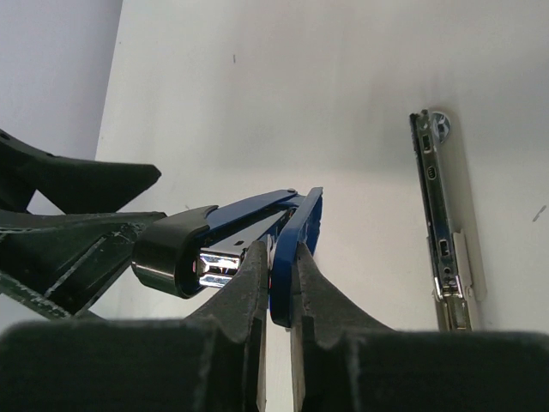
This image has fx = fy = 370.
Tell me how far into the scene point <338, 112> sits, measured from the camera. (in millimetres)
~363 mm
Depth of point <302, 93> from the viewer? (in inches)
~15.7 in
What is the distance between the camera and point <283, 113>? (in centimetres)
~41.4 cm
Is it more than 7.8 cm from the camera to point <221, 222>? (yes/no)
Yes
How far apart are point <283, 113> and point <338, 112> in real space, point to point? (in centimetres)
~7.4 cm
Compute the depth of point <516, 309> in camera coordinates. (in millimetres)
~239 mm
